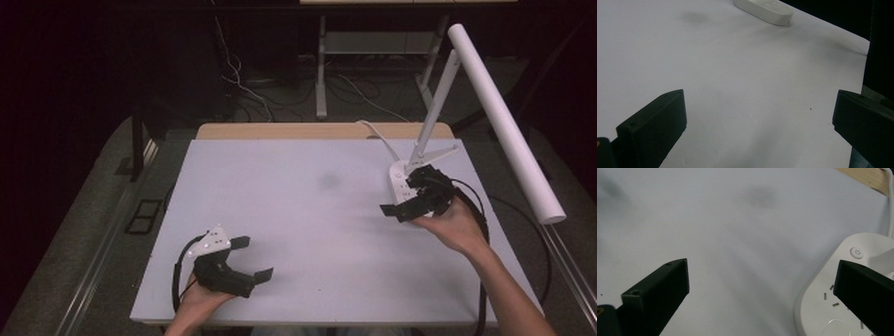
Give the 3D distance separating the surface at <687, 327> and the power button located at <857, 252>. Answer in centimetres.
23.7 cm
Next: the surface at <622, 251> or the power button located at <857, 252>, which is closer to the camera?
the power button located at <857, 252>
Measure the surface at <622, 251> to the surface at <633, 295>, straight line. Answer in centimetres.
24.2 cm
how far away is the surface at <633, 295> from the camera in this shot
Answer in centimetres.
5.6 cm
